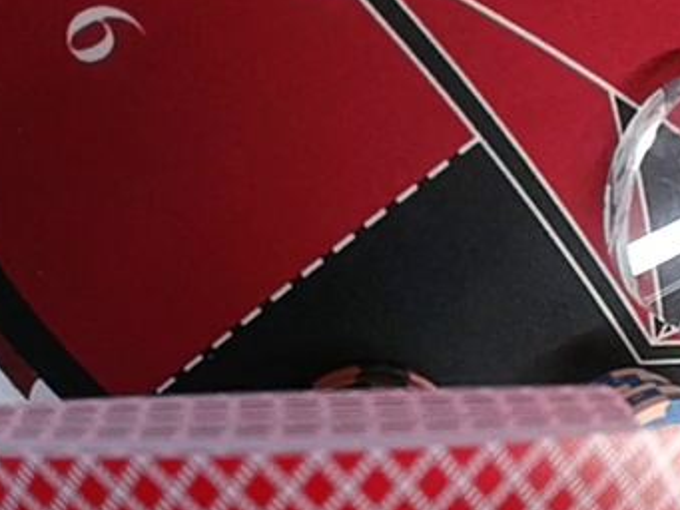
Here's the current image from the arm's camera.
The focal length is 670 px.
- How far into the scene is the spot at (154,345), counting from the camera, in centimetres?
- 12.8 cm
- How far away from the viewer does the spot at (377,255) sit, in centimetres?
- 13.0 cm
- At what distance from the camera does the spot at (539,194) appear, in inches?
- 5.2 in
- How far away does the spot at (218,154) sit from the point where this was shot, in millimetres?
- 120 mm
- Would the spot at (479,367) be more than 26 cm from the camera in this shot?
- no
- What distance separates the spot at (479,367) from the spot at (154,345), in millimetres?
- 68 mm
